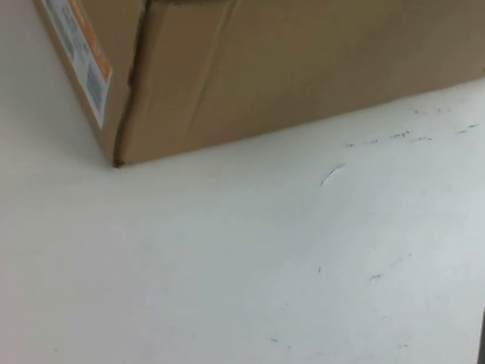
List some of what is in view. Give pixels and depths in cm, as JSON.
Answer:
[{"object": "printed label", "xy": [71, 14], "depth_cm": 36.4}]

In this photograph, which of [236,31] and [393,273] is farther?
[393,273]

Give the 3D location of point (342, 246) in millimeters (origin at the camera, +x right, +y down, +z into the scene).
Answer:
(57, 37, 407)

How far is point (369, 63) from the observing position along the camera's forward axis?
401 millimetres

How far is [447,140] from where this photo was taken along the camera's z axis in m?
0.47

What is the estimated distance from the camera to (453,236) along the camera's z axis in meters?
0.43

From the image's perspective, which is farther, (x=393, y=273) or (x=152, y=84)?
(x=393, y=273)

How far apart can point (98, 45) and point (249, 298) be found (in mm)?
147

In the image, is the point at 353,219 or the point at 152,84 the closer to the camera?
the point at 152,84

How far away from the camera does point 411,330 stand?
39.1cm

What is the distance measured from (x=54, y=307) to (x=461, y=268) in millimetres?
234

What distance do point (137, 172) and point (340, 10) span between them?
141mm

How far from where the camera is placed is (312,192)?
1.382 feet

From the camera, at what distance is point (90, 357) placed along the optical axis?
1.108 feet

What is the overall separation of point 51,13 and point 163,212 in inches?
4.87

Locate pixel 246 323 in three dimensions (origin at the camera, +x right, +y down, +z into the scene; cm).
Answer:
(0.2, 7.3, 36.7)

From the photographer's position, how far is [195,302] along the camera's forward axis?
0.36 m

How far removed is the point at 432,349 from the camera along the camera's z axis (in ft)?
1.28
